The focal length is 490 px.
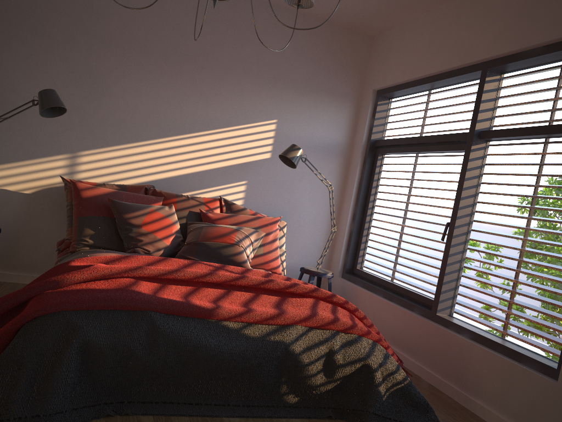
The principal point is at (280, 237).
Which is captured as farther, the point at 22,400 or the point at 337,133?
the point at 337,133

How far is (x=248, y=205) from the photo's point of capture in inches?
190

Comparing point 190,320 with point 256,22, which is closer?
point 190,320

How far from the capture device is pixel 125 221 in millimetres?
3657

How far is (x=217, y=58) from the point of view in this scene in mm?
4515

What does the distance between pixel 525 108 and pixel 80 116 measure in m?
3.50

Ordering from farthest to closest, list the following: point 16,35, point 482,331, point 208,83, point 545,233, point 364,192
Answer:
point 364,192 > point 208,83 > point 16,35 > point 482,331 > point 545,233

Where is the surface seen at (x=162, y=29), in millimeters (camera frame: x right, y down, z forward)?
(-1051, -1849, 4317)

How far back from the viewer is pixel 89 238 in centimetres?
362

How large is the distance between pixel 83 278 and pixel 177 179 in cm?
221

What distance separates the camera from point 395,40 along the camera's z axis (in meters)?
4.61

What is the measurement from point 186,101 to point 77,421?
3.12 m

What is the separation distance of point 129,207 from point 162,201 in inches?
19.0

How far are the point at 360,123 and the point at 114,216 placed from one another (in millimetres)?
2681

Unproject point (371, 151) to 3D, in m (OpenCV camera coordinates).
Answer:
(0.92, -0.87, 4.92)

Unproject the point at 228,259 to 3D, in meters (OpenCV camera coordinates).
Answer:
(-0.40, 0.16, 3.65)

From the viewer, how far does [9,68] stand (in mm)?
3963

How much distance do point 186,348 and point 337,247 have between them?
2998 millimetres

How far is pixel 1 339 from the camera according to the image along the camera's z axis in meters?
2.25

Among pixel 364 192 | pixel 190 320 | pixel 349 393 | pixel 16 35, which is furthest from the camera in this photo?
pixel 364 192

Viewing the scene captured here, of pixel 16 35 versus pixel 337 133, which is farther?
pixel 337 133

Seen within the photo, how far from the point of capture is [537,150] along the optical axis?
3142 mm

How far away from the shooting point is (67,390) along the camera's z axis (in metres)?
2.12
